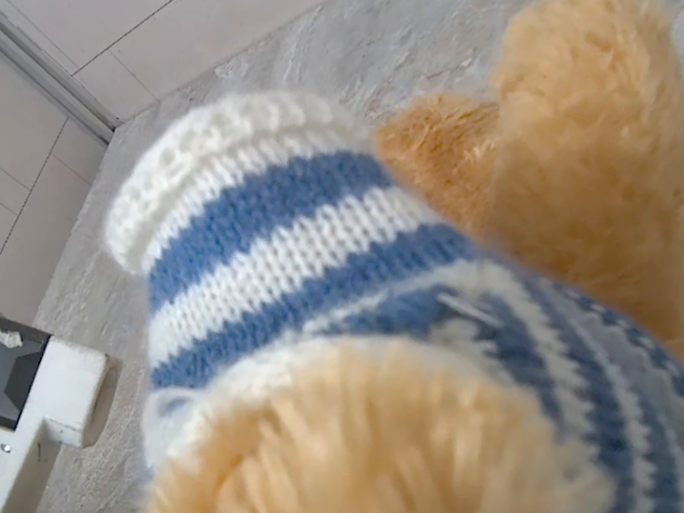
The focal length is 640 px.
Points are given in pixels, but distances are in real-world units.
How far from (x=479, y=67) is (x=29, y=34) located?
23.76 inches

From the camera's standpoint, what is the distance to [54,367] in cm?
19.9

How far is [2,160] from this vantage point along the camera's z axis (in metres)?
0.766

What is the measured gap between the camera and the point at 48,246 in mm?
788

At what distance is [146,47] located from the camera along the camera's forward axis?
0.773 meters

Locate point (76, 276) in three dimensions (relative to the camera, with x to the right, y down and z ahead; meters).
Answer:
(-0.294, 0.023, 0.678)

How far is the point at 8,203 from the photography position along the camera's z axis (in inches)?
29.89

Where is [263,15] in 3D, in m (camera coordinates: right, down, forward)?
(-0.090, -0.237, 0.710)

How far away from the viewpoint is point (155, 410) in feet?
0.232

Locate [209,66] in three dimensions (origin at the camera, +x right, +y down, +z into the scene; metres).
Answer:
(-0.164, -0.208, 0.778)

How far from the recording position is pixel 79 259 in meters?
0.697

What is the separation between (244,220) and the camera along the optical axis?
0.077 meters

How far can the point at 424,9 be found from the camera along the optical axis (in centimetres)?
53.1
